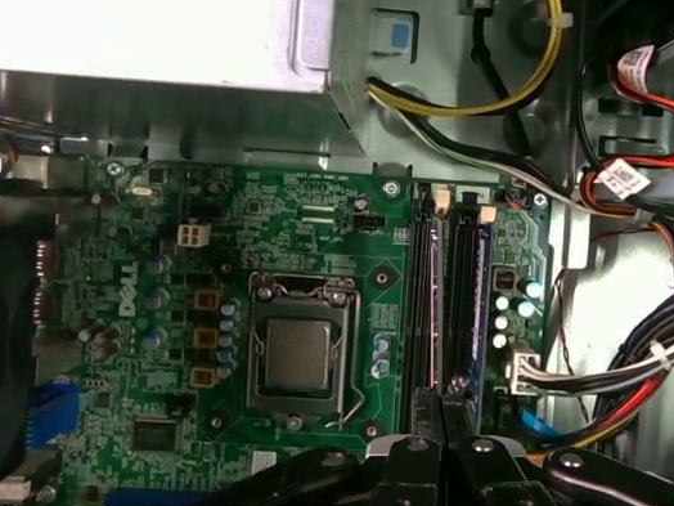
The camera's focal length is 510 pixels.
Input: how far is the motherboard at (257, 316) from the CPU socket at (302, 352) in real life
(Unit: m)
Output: 0.027 metres.
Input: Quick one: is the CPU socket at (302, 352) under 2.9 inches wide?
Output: Yes.
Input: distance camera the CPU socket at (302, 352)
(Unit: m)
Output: 0.240 metres.
